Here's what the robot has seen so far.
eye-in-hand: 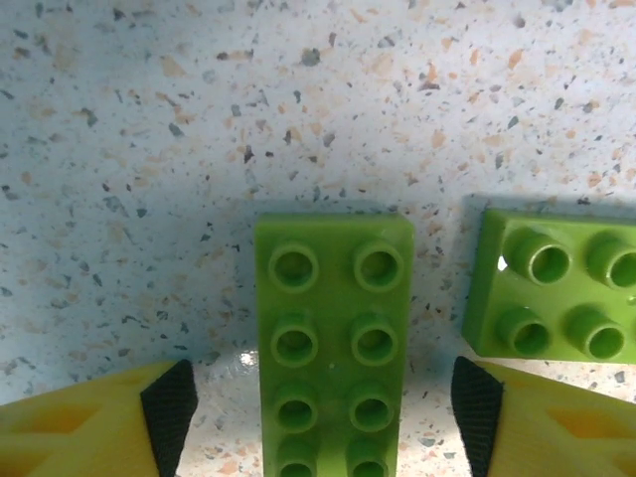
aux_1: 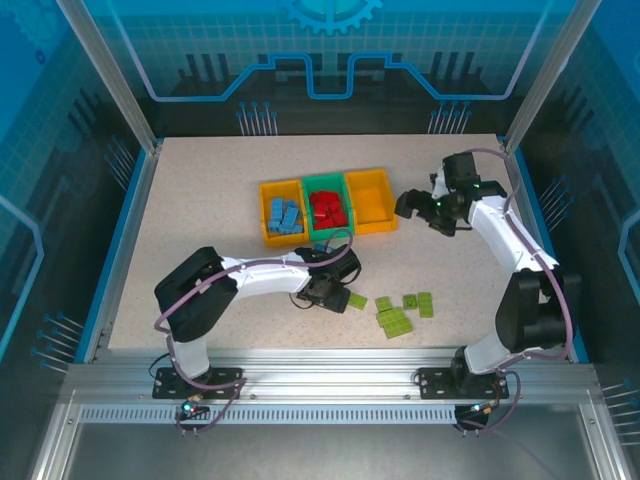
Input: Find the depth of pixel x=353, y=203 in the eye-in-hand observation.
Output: 8.4 centimeters.
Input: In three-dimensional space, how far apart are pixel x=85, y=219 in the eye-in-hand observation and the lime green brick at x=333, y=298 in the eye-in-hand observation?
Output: 5.6 centimeters.
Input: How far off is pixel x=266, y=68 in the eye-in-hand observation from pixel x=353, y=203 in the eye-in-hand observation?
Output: 3.2 centimeters.
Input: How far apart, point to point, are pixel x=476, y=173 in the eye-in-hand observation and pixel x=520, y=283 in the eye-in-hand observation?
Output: 2.5 centimeters.
